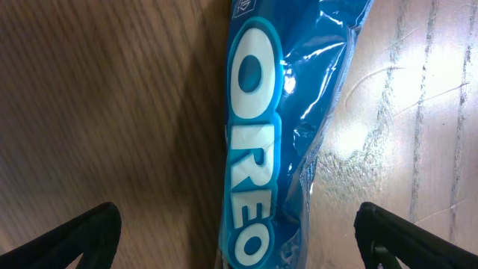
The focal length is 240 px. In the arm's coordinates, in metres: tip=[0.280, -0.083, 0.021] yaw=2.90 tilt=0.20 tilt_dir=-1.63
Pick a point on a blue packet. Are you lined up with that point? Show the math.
Blue packet: pixel (291, 42)
Where the gripper would land: (236, 222)
Gap right in the image ~ 0.017 m
Gap up in the image ~ 0.066 m
Image right, in the arm's axes = (cos(yaw), sin(yaw)) = (cos(2.90), sin(2.90)) = (-0.971, 0.239)
Image up, in the arm's axes = (-sin(yaw), cos(yaw)) = (-0.239, -0.971)
Move = gap right * image right + gap up * image up = 0.017 * (-0.971, 0.239) + 0.066 * (-0.239, -0.971) = (-0.032, -0.060) m
Goal = tip + move = (0.280, -0.083) + (-0.032, -0.060) = (0.248, -0.143) m
Length of the move = sqrt((-0.032)**2 + (-0.060)**2) = 0.068 m
Lined up (within 0.02 m)? 0.068 >= 0.02, so no
